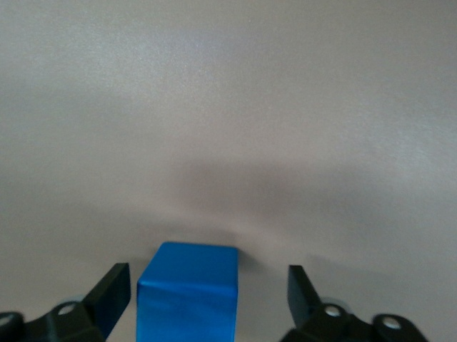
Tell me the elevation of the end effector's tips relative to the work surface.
To bring its tips level with the work surface, the hand must descend 1.5 centimetres.
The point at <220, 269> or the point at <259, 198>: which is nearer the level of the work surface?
The one that's lower is the point at <259, 198>.
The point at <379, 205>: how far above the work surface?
The point at <379, 205> is 0.0 centimetres above the work surface.
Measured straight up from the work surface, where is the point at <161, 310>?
Relative to the work surface, the height of the point at <161, 310> is 4.7 centimetres.
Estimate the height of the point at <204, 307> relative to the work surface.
The point at <204, 307> is 4.6 centimetres above the work surface.
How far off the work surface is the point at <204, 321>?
The point at <204, 321> is 4.7 centimetres above the work surface.
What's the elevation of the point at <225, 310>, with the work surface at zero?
The point at <225, 310> is 4.6 centimetres above the work surface.
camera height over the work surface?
The lens's height over the work surface is 16.8 centimetres.
